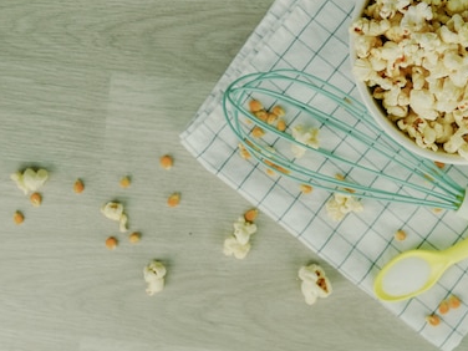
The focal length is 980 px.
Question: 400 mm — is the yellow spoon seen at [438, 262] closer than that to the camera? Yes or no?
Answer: No.

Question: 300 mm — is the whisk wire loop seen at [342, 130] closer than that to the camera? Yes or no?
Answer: No.

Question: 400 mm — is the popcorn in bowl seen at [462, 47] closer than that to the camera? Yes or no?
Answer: No.

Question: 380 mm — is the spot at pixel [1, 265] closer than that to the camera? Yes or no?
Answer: No.

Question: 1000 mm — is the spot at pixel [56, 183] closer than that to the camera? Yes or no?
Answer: Yes.

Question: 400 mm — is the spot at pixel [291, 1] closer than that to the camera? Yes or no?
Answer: No.

